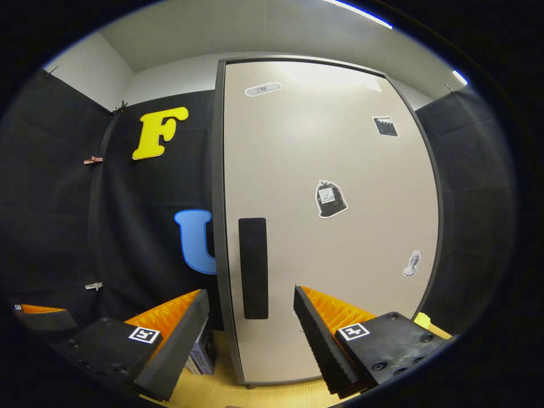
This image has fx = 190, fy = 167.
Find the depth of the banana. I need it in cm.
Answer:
Not in view.
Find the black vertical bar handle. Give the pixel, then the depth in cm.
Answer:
[253, 267], 20.2cm
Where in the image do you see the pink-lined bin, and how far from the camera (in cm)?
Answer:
Not in the image.
